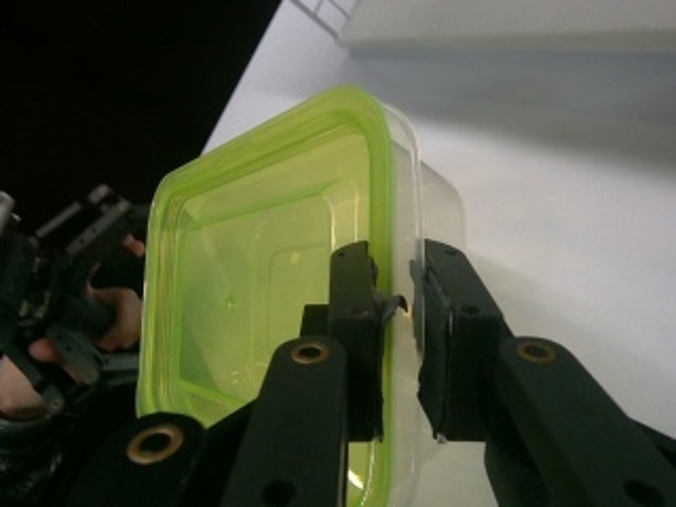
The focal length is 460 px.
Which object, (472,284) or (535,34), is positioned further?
(535,34)

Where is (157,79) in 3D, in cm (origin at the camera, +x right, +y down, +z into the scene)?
(-41.4, -40.1, 106.7)

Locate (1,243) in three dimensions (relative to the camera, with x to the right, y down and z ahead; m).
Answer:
(-0.190, -0.005, 0.264)

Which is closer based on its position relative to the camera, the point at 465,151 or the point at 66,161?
the point at 465,151

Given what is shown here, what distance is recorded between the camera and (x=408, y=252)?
4.13 inches

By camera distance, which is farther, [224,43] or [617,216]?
[224,43]

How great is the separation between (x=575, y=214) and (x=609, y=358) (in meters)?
0.05

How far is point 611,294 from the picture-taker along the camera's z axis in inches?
5.63

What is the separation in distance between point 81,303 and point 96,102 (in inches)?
35.52

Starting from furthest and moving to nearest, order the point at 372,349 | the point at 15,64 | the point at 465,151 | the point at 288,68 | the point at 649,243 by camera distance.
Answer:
the point at 15,64 → the point at 288,68 → the point at 465,151 → the point at 649,243 → the point at 372,349

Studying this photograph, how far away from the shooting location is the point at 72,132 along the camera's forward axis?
1025mm

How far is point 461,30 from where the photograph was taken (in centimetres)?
22.3

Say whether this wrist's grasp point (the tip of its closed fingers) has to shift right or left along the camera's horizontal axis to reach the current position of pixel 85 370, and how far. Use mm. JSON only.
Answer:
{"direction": "left", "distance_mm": 154}

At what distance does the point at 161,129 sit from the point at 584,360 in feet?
3.74

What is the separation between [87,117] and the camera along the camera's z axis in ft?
3.38

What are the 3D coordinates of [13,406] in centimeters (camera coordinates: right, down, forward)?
(-22.6, 10.7, 32.6)

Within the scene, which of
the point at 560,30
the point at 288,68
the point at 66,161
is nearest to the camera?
the point at 560,30

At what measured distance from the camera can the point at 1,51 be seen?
917 millimetres

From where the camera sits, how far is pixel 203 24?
1.06 meters

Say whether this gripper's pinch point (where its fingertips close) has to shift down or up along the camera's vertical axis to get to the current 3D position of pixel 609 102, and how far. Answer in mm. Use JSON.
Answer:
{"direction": "up", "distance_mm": 62}

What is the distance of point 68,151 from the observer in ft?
3.40

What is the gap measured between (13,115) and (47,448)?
34.22 inches

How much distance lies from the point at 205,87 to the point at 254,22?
197 mm

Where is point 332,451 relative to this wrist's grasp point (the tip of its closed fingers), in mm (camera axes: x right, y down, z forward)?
(-13, 16, -59)

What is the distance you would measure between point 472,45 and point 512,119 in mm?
52

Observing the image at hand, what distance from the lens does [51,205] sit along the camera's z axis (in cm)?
105.8

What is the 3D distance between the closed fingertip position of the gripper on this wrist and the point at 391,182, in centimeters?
2.4
